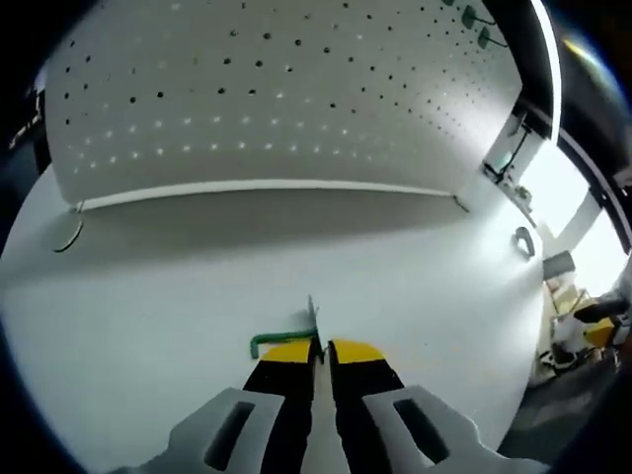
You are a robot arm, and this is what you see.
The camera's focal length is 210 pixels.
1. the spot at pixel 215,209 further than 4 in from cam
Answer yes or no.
yes
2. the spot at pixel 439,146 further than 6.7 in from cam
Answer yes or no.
yes
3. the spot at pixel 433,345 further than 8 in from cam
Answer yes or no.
no
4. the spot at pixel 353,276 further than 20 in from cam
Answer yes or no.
no
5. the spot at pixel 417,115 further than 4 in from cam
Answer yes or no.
yes
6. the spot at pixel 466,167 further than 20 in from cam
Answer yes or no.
no
